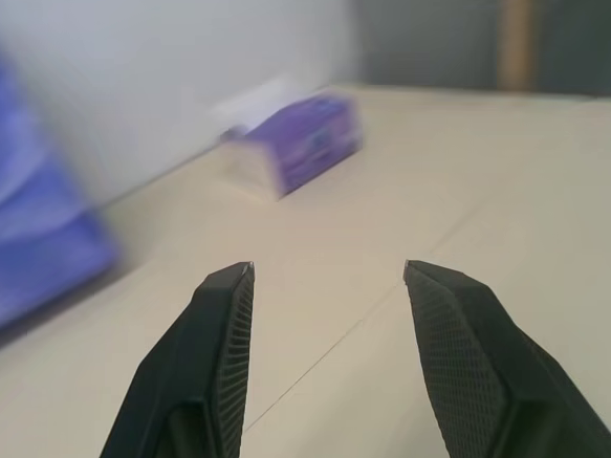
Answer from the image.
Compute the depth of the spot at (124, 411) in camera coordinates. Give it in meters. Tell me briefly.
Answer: 0.060 m.
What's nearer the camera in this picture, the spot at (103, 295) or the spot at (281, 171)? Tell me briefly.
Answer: Going with the spot at (103, 295).
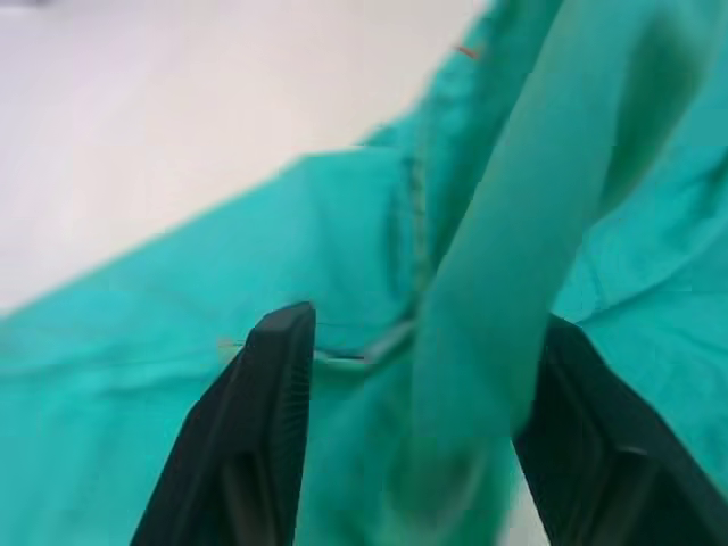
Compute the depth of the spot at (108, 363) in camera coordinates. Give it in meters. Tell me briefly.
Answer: 0.171 m.
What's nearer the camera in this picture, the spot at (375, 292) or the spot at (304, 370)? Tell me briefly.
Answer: Going with the spot at (304, 370).
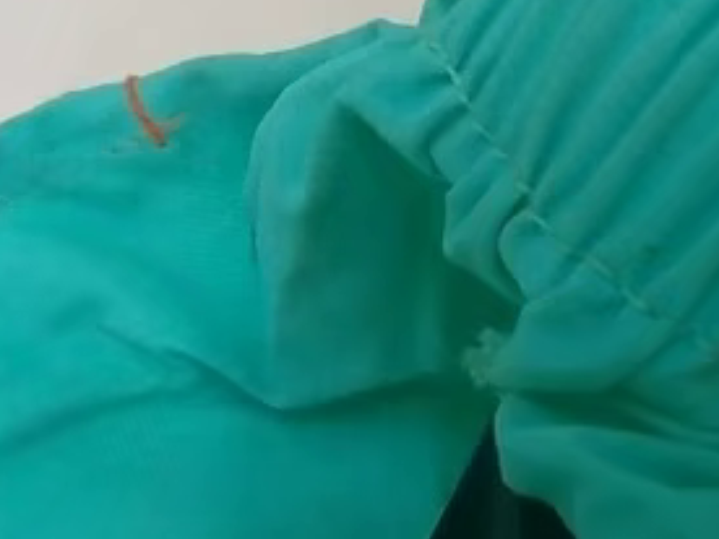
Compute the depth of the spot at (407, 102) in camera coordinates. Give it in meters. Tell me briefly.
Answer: 0.076 m.
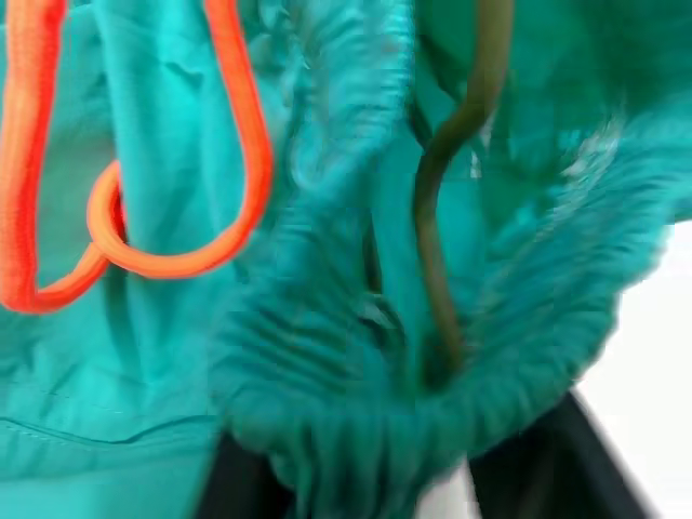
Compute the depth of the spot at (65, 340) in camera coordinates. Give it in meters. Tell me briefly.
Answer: 0.117 m.
